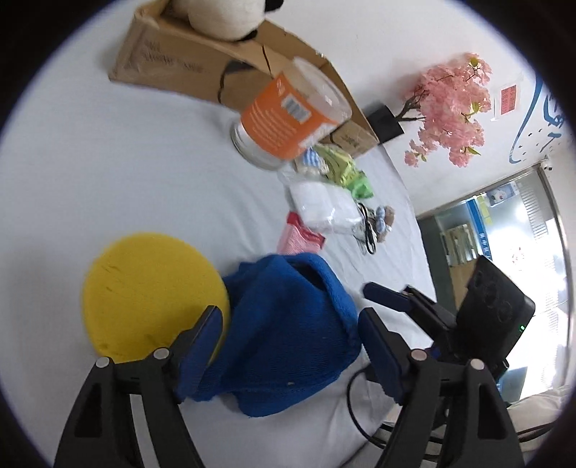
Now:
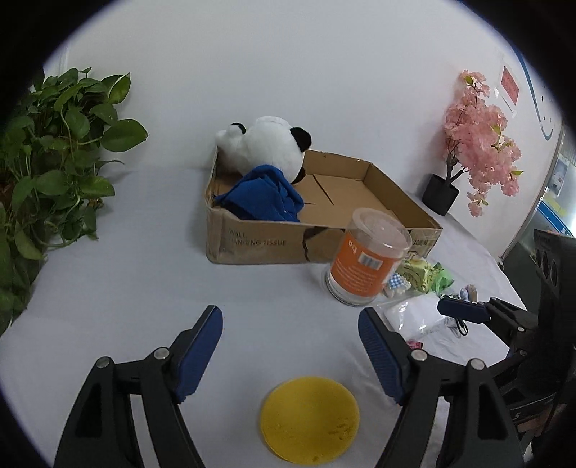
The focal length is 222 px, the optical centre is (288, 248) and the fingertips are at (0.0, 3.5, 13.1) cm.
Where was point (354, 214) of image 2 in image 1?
[296, 60]
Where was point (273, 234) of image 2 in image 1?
[191, 54]
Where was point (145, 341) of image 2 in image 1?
out of view
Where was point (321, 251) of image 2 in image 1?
[238, 98]
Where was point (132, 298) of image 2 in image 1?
out of view
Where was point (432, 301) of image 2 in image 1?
[347, 199]
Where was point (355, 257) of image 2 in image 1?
[278, 99]
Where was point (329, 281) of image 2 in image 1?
[235, 130]
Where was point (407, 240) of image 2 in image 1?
[350, 109]
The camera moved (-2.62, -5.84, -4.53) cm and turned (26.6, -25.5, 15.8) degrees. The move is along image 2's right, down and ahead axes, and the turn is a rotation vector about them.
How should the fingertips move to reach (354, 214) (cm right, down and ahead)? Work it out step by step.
In image 1: (296, 60)
Lens distortion: too large to triangulate
Estimated depth ≈ 24.7 cm
Right of the camera ≈ 7.6 cm
Down from the camera ≈ -4.0 cm
Offset = (right, down, depth) - fingertips = (7.6, -4.0, 24.7) - (0.0, 3.5, 13.1) = (7.6, -7.5, 11.6) cm
If I closed now, would that point be between the fingertips? no
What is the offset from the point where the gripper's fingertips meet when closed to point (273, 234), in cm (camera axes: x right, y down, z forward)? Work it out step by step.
In image 1: (191, 54)
Lens distortion: too large to triangulate
Estimated depth ≈ 26.9 cm
Right of the camera = (x - centre x) * depth / focal length = (273 - 288) * 26.9 / 222 = -1.8 cm
Down from the camera = (y - centre y) * depth / focal length = (234 - 248) * 26.9 / 222 = -1.7 cm
Offset = (right, down, depth) - fingertips = (-1.8, -1.7, 26.9) - (0.0, 3.5, 13.1) = (-1.8, -5.2, 13.8) cm
If I closed now, would that point be between the fingertips? no
